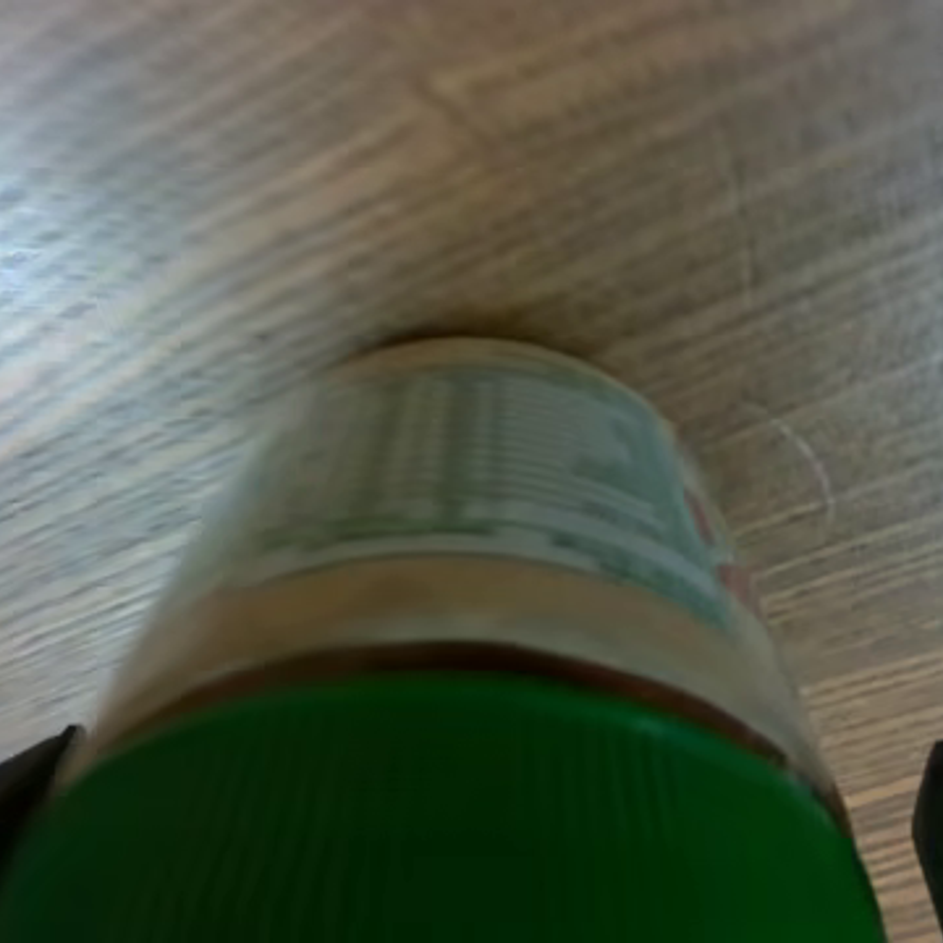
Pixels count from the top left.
Please say distance from gripper finger tip until the green lid.
roughly 51mm

